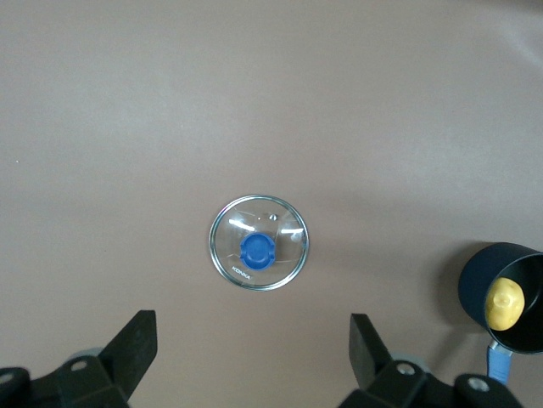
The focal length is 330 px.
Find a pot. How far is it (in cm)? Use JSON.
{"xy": [476, 285], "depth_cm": 54.3}
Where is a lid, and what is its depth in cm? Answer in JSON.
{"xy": [258, 243], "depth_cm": 51.6}
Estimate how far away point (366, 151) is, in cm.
55.9
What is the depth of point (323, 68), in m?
0.538
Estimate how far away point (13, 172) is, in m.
0.555
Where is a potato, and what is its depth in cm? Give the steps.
Pixel: (503, 303)
Endpoints: (496, 330), (512, 280)
Span in pixels = √((512 - 496)² + (330 - 280)²) = 52 px
Actual span ≈ 8.5 cm
Distance from the camera = focal length × actual span / span in pixels = 330 × 8.5 / 52 = 53.9 cm
